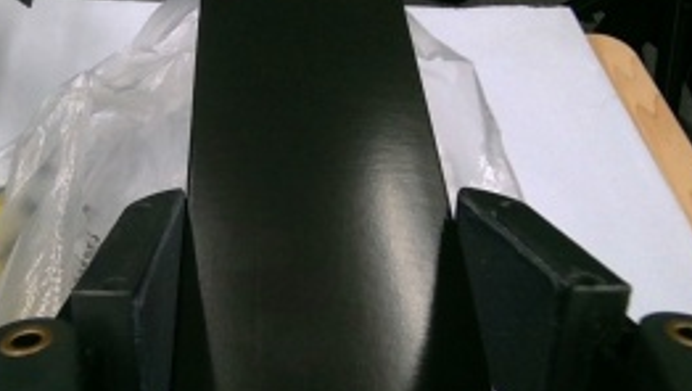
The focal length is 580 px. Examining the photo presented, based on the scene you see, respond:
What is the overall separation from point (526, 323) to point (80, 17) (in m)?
0.354

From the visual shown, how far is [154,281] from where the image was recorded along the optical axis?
0.065m

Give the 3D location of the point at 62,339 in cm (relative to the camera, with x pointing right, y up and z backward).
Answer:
(-2.9, -1.5, -5.6)

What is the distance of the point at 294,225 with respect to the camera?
88mm

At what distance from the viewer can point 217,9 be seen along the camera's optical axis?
0.125m

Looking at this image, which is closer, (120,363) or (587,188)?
(120,363)

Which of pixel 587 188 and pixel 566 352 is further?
pixel 587 188

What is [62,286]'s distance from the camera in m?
0.167

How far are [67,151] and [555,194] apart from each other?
0.269 metres

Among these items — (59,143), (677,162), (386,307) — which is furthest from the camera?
(677,162)

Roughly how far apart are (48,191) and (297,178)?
0.454 ft

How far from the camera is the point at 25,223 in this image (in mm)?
191

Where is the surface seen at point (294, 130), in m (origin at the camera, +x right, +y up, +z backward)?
(-0.009, 0.011, -0.099)

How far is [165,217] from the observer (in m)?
0.078

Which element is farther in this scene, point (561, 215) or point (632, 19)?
point (632, 19)

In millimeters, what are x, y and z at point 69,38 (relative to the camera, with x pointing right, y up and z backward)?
(-169, 97, -333)

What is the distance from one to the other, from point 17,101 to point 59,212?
0.532ft

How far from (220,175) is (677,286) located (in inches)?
12.32

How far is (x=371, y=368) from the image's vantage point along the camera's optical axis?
77 millimetres

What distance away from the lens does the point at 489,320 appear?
0.083m

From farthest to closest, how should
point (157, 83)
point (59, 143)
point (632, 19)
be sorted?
point (632, 19) → point (157, 83) → point (59, 143)

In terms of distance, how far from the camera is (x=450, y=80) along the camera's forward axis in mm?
254

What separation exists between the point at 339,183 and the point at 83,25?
315 mm
